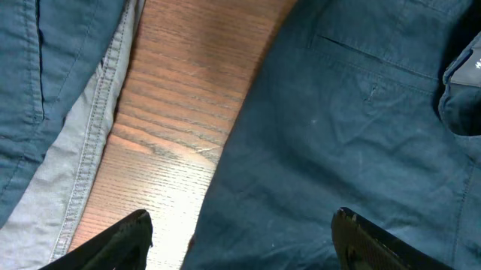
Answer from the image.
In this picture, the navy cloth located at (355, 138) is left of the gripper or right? right
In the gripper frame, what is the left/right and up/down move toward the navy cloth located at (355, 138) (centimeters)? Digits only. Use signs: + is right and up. [11.0, -3.4]
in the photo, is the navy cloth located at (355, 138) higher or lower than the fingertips higher
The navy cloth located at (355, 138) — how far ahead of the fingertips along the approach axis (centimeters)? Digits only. 14.0
